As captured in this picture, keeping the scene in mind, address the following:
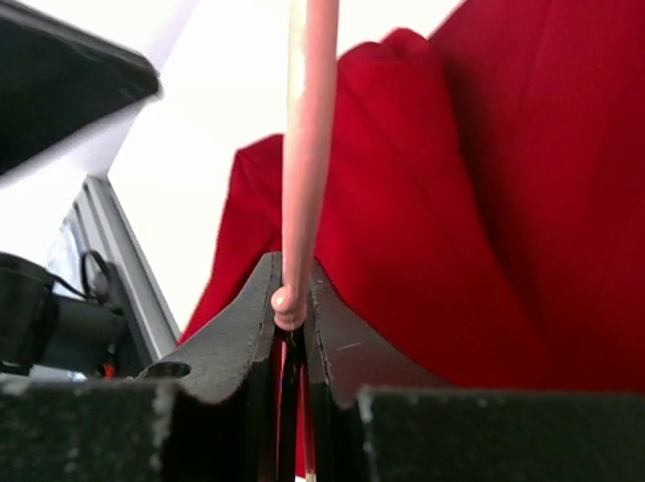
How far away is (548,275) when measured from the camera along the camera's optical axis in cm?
19.5

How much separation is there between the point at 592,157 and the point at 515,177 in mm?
30

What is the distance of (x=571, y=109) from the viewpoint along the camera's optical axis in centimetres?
19.8

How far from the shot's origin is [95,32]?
0.607 metres

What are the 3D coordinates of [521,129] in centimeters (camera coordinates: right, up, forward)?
(7.9, 4.4, 21.3)

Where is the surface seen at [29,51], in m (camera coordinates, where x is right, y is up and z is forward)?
(-0.108, 0.070, 0.187)

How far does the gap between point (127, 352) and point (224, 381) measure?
43.2 cm

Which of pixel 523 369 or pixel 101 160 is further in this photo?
pixel 101 160

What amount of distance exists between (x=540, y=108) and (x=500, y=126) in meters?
0.019

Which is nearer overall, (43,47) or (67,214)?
(43,47)

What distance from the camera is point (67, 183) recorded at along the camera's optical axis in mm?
676

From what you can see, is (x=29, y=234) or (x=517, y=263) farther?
(x=29, y=234)

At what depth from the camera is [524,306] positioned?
200 mm

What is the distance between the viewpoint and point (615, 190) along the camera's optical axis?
183 millimetres

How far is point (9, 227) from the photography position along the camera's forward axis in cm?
66.1

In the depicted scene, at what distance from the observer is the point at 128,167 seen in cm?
66.7

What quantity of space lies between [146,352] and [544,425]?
0.436 metres
